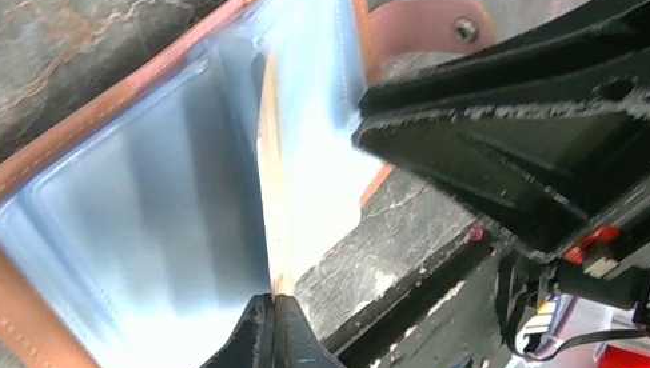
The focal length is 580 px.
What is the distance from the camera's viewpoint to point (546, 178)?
0.196 metres

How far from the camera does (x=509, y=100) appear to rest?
18.1 cm

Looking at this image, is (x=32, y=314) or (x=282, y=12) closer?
(x=32, y=314)

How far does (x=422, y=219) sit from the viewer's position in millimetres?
289

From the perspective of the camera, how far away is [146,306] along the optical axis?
0.155m

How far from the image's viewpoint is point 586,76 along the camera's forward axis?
174 millimetres

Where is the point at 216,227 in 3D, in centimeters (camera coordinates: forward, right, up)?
(17.0, -3.2, -1.3)

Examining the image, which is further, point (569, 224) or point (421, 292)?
point (421, 292)

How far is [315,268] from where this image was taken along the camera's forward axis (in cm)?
22.5

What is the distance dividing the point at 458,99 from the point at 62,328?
0.135 metres

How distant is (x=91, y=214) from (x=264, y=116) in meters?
0.057

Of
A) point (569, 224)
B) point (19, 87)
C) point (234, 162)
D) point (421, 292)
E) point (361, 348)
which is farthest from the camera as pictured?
point (421, 292)

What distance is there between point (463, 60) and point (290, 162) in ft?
0.222

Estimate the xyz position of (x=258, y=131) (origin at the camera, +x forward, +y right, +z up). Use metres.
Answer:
(0.168, -0.020, 0.015)

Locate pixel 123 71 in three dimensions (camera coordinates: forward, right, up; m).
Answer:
(0.144, -0.051, 0.028)

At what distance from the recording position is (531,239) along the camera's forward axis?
0.203m

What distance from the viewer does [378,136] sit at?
20.0 cm

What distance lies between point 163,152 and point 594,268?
14.7 cm

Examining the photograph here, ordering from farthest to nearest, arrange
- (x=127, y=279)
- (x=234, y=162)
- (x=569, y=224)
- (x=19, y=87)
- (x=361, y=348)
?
(x=361, y=348), (x=569, y=224), (x=234, y=162), (x=127, y=279), (x=19, y=87)

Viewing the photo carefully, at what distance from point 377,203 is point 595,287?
0.257m

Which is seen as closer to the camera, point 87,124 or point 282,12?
point 87,124

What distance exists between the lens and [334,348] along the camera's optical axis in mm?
269

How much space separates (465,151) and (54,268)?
0.432ft
